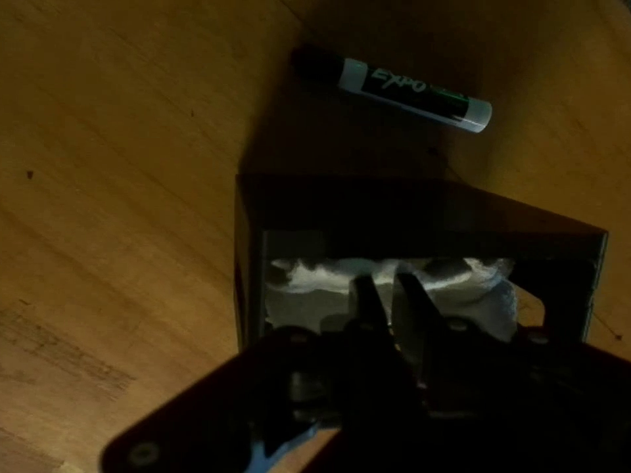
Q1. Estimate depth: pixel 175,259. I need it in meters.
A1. Looks like 0.290m.

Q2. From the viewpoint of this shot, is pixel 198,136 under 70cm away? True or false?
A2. True.

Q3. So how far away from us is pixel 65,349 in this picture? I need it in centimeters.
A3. 29.1cm, roughly.

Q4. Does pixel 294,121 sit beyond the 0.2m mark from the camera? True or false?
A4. True.

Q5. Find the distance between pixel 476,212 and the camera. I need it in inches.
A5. Estimated at 8.2in.

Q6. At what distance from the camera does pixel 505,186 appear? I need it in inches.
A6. Depth: 12.6in.

